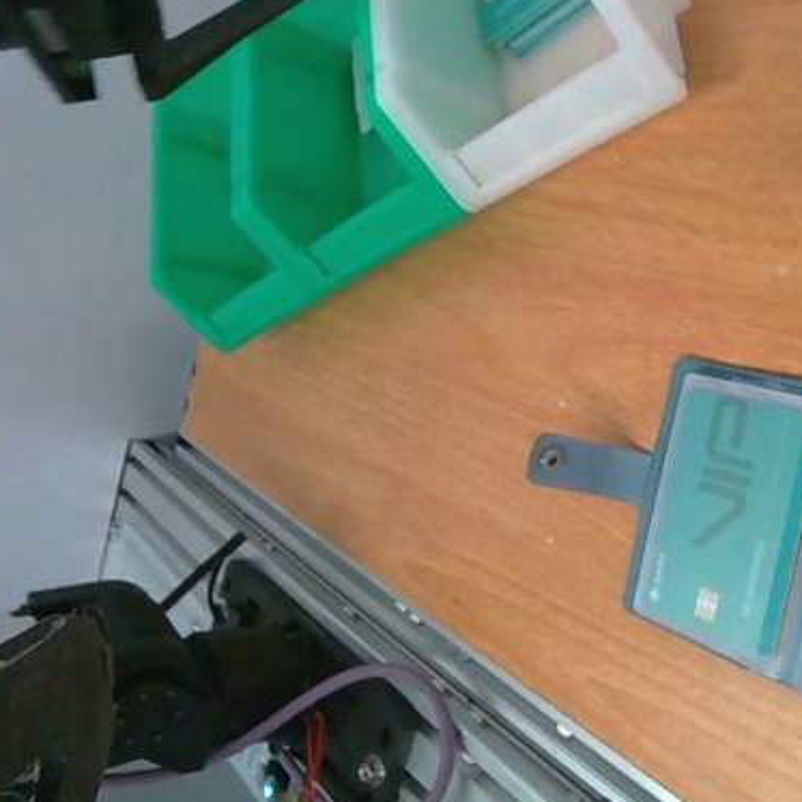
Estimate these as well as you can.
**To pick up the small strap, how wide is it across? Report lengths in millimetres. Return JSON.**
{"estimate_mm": 21}

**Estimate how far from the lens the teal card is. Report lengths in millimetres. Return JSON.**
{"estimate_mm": 303}

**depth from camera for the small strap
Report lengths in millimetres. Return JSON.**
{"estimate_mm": 338}

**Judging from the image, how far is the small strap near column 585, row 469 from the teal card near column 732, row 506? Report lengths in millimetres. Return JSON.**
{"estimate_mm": 60}

